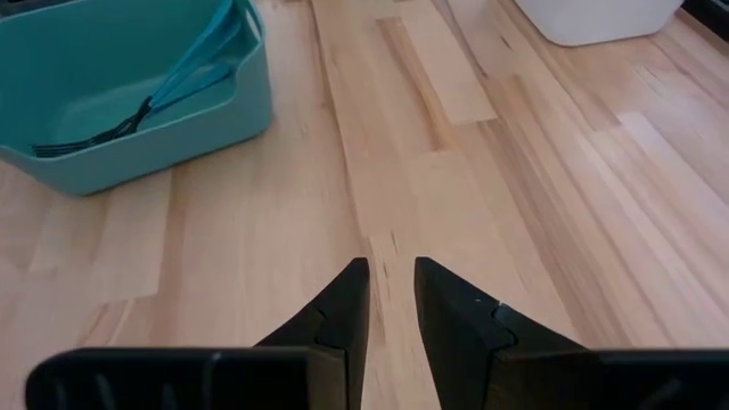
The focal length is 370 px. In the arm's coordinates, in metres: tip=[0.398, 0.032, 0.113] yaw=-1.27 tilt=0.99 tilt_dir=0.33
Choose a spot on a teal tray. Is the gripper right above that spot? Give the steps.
Teal tray: pixel (92, 50)
Spot straight below the gripper: (391, 367)
Offset right in the image ≈ -0.245 m
Offset up in the image ≈ 0.246 m
Image right, in the arm's axes = (cos(yaw), sin(yaw)) = (cos(-1.27), sin(-1.27)) = (0.296, -0.955)
Image up, in the arm's axes = (-sin(yaw), cos(yaw)) = (0.955, 0.296)
Move = offset right × image right + offset up × image up = -0.245 × (0.296, -0.955) + 0.246 × (0.955, 0.296) = (0.162, 0.307) m
Goal = tip + move = (0.398, 0.032) + (0.162, 0.307) = (0.560, 0.339) m
Distance to move = √(0.162² + 0.307²) = 0.347 m
Lined up (within 0.02 m)? 0.347 ≥ 0.02, so no
